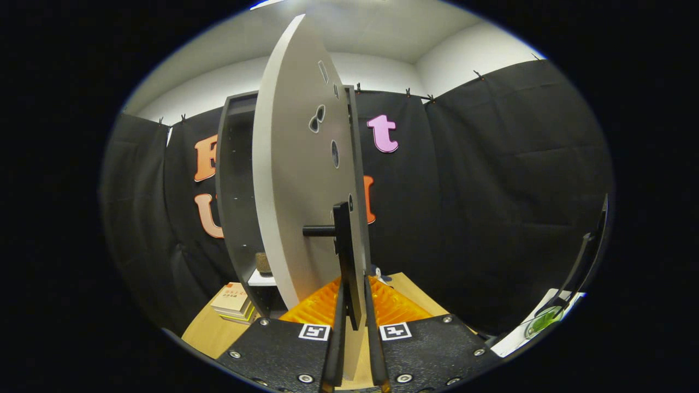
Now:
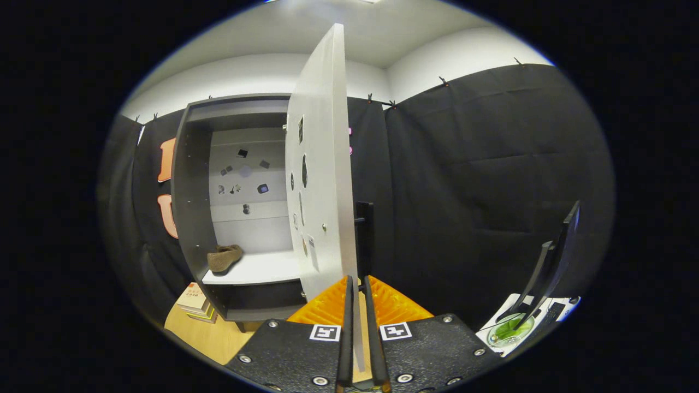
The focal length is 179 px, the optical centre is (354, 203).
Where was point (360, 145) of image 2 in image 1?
[405, 139]
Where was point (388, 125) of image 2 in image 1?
[430, 119]
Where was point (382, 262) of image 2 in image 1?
[428, 260]
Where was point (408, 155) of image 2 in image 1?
[454, 149]
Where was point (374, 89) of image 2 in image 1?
[407, 84]
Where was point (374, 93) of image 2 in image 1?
[411, 87]
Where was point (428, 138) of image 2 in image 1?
[472, 132]
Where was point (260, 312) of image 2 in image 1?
hidden
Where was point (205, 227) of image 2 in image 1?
[251, 226]
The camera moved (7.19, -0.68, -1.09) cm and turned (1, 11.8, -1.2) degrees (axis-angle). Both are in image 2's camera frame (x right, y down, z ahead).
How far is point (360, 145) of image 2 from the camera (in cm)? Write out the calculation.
Match in image 1: (405, 139)
Lens distortion: too large to triangulate
Depth ≈ 104.4 cm
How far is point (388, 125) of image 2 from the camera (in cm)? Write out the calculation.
Match in image 1: (430, 119)
Lens distortion: too large to triangulate
Depth ≈ 111.8 cm
